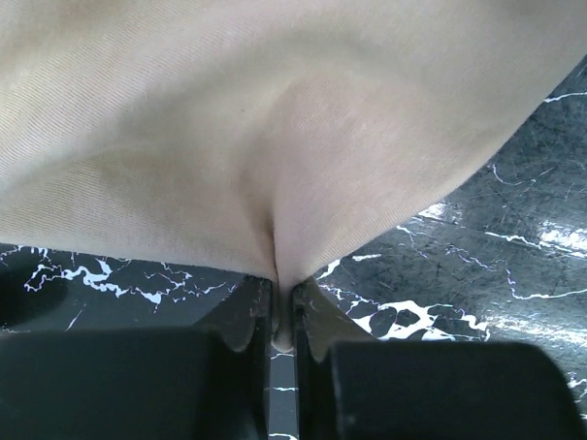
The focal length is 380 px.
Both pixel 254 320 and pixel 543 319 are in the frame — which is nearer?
pixel 254 320

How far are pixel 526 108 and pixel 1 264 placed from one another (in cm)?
20.3

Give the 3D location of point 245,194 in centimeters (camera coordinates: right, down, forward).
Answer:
(-1.7, -0.9, 13.3)

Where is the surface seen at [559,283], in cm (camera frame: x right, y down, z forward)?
(11.2, 2.7, 15.8)

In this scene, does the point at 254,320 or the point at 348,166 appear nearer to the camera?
the point at 254,320

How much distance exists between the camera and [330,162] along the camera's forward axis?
12.6 centimetres

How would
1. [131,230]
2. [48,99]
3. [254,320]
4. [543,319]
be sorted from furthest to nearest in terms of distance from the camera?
[543,319] > [131,230] > [48,99] > [254,320]

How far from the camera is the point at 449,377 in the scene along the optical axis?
0.031 meters

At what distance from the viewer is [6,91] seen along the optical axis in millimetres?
112

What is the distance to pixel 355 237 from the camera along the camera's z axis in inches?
5.31

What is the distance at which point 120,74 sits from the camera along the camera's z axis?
0.110m

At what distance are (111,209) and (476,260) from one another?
14.0cm

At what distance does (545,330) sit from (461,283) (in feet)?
0.168

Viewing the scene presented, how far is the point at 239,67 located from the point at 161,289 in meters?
0.096

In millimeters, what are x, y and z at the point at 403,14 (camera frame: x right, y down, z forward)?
(31, -59, 107)

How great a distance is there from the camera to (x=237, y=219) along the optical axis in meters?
0.135

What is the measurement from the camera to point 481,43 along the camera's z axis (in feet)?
0.362

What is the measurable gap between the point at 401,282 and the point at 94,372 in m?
0.140

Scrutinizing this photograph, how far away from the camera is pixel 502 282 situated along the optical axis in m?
0.157

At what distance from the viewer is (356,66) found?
0.378ft

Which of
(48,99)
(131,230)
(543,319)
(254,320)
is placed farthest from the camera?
(543,319)

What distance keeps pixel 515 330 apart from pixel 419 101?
0.117m

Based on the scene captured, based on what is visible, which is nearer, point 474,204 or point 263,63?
point 263,63
